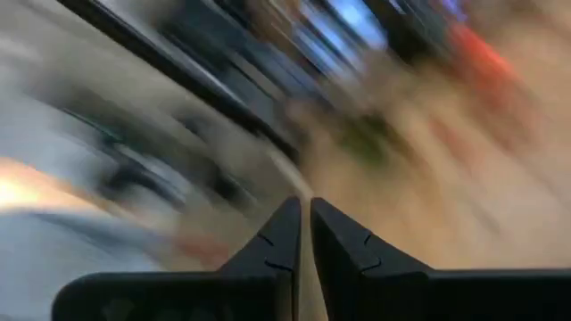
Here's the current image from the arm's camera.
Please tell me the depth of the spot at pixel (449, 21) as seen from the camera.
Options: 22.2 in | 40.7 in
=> 22.2 in
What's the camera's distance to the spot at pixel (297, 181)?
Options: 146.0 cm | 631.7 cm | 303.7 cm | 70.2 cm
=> 70.2 cm
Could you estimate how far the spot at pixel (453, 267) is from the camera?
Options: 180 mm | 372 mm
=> 372 mm
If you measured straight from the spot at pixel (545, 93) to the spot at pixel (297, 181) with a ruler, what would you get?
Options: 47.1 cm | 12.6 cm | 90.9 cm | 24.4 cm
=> 47.1 cm
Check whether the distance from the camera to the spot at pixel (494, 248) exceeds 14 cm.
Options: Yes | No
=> Yes
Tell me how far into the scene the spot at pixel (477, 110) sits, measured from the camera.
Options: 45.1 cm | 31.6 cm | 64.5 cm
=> 45.1 cm
